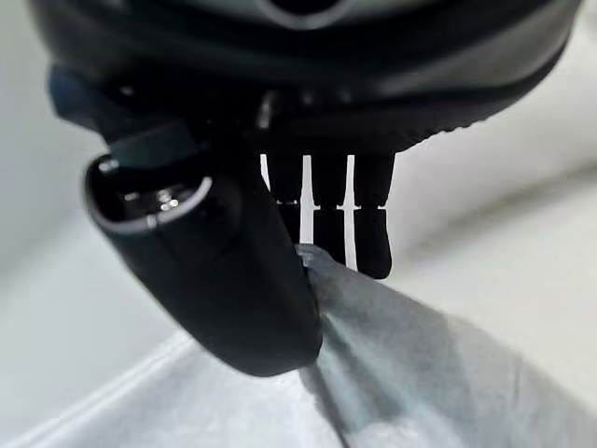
Find the real distance, not the image one, between pixel (x=250, y=167) and pixel (x=319, y=91). [cm] Don't use digits.
Two centimetres.

what depth is pixel (x=274, y=272) at
[cm] Don't use digits.
Seven centimetres.

From this vantage point, how far off is pixel (x=541, y=77) in cm? Don't use digits.
Nine centimetres.

Need the closer of pixel (x=179, y=271) and pixel (x=242, y=357) to the camera.
Pixel (x=179, y=271).

